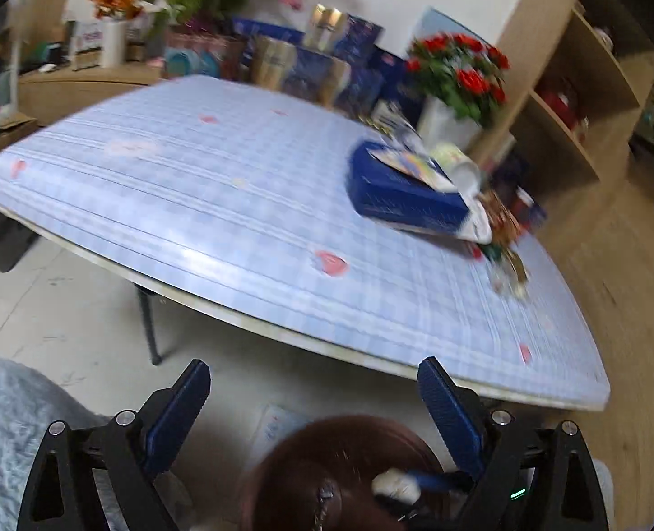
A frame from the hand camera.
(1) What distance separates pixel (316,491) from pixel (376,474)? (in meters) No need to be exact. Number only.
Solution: 0.14
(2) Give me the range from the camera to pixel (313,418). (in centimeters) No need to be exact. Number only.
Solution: 59
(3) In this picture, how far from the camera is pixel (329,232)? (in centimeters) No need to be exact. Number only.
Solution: 24
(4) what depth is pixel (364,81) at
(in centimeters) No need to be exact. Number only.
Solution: 73
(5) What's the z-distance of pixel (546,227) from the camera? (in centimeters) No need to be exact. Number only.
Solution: 77
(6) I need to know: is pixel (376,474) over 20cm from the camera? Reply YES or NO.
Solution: YES.
